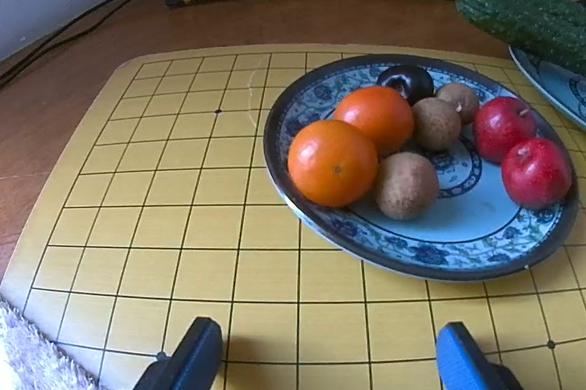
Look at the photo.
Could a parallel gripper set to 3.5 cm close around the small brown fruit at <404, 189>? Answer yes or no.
yes

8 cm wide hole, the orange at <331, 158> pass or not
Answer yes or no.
yes

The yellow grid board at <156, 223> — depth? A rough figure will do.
15 cm.

